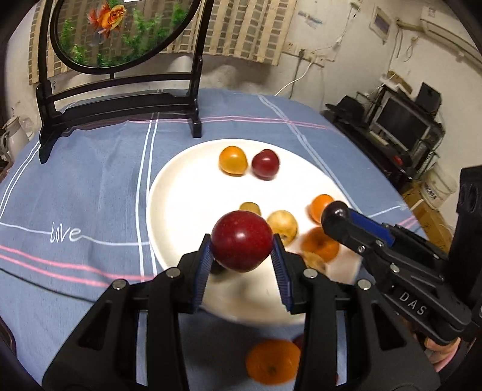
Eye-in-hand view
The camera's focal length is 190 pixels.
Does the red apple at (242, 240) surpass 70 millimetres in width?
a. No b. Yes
a
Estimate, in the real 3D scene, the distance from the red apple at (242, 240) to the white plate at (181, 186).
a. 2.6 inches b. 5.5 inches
b
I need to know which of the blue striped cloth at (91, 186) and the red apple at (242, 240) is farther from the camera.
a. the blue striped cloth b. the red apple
a
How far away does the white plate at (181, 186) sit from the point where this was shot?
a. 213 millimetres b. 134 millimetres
a
